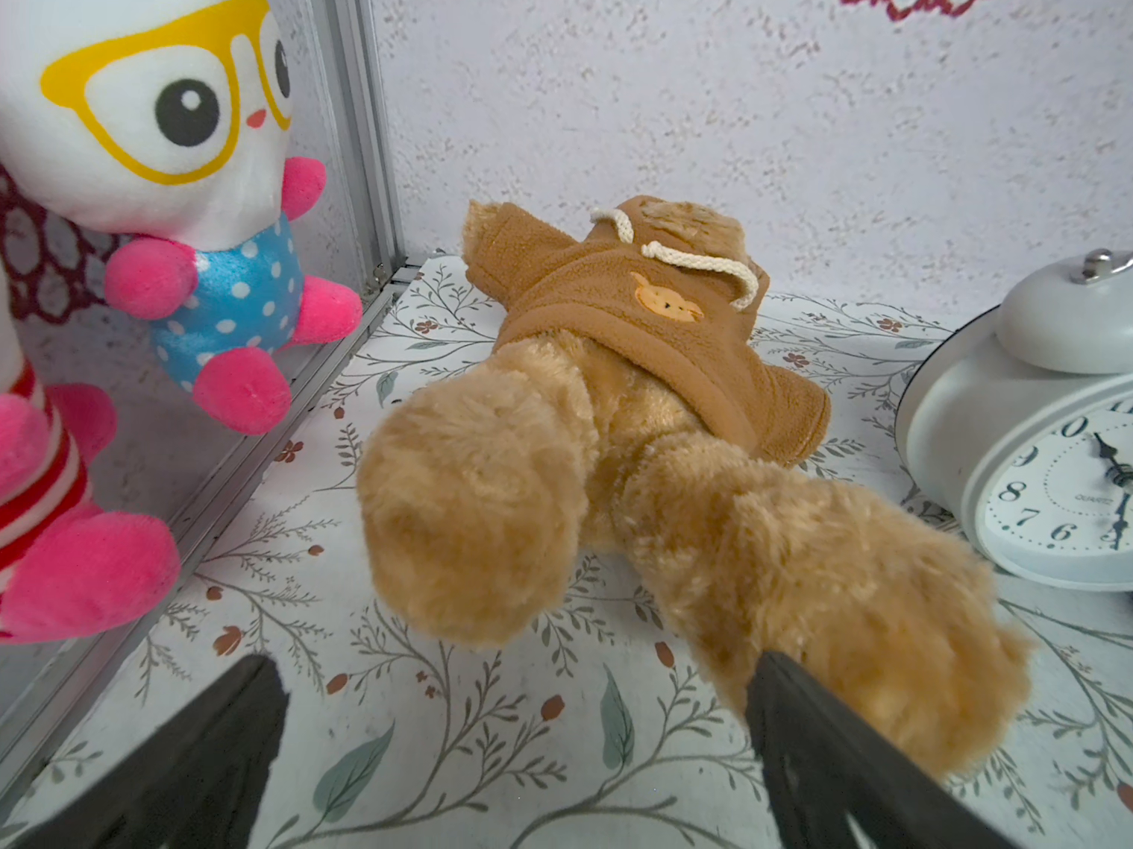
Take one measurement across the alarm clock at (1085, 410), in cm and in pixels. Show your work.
Physical span ≈ 12.1 cm
Edge pixels: (1085, 256), (1085, 589)
Span in pixels = 589 − 256 = 333 px
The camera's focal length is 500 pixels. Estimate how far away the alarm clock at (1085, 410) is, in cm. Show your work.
Depth = focal length × physical span / span in pixels = 500 × 12.1 / 333 = 18.2 cm
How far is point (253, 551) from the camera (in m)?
0.231
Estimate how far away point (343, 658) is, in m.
0.197
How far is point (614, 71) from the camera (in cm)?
36.1
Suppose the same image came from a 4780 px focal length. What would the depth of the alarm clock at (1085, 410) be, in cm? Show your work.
Depth = focal length × physical span / span in pixels = 4780 × 12.1 / 333 = 173.7 cm
